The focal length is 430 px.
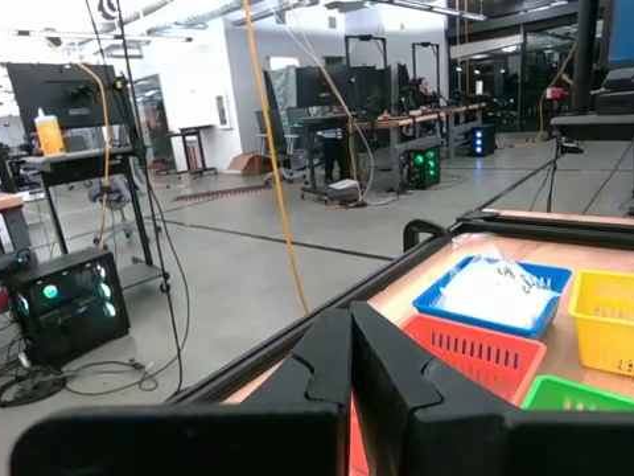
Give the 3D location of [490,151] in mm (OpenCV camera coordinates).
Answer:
(2355, -1173, 5858)

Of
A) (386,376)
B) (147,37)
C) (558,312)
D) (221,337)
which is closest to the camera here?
(386,376)

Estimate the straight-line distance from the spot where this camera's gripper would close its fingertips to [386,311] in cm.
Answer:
43.5

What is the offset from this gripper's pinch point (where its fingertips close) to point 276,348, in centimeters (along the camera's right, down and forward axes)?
(-5.1, 9.7, 34.5)

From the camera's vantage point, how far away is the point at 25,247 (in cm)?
199.6

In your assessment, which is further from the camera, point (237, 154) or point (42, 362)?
point (237, 154)

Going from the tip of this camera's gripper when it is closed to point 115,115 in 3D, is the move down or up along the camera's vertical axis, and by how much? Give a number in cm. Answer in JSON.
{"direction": "up", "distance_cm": 70.2}

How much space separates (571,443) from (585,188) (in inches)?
170.43

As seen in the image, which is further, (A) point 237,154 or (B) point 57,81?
(A) point 237,154

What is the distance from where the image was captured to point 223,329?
2224 millimetres

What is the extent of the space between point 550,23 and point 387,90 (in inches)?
86.42

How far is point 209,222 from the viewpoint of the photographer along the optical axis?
4.409m

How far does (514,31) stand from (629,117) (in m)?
5.172

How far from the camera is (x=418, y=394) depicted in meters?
0.063

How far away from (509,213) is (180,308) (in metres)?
2.142

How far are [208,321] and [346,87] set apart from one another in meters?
3.181

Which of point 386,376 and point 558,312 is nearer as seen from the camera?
point 386,376

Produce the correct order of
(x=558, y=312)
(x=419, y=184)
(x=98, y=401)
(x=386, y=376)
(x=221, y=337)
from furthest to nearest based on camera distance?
(x=419, y=184) → (x=221, y=337) → (x=98, y=401) → (x=558, y=312) → (x=386, y=376)

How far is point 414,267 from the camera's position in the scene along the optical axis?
649 millimetres

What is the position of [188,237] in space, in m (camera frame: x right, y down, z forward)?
(-1.208, -0.005, 3.985)

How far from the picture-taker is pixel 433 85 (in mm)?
5839

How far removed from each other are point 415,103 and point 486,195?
6.594 ft

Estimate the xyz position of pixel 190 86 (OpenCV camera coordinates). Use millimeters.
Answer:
(-1744, -2086, 5873)

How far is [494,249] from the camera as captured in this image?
493 mm

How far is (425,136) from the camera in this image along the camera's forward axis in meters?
5.363

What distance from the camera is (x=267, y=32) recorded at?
5.627m

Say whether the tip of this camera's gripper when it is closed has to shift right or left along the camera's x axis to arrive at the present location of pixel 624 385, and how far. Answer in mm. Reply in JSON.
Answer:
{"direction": "right", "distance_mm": 248}
